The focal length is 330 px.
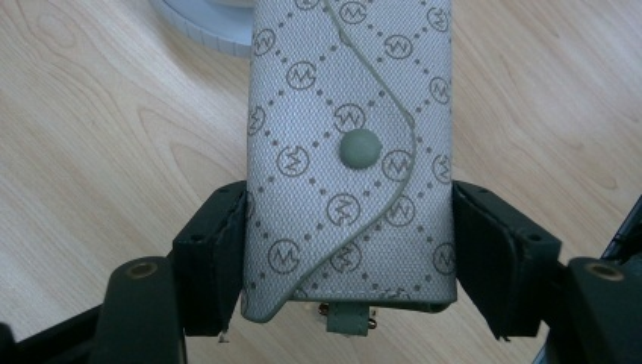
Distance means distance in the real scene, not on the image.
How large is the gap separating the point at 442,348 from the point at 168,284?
0.203m

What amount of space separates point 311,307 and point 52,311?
137 mm

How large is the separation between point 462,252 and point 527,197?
19.4 cm

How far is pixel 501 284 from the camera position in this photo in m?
0.070

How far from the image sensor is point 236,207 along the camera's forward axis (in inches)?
3.19

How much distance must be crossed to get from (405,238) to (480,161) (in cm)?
18.5

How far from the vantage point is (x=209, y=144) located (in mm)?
200

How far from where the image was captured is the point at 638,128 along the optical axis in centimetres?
27.2

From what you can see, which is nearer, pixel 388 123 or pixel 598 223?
pixel 388 123

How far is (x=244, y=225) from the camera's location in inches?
3.35

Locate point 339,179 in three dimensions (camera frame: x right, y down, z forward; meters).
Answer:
(0.005, 0.000, 0.081)

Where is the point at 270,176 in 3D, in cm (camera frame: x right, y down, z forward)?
(-1.3, -0.1, 8.3)

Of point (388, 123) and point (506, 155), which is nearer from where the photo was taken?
point (388, 123)

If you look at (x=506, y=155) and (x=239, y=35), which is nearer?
(x=239, y=35)

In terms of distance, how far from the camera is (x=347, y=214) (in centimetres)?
8.0

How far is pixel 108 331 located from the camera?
1.99 inches

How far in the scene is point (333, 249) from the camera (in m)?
0.079

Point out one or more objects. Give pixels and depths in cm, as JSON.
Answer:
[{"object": "grey patterned pouch", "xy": [352, 152], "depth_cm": 8.0}]
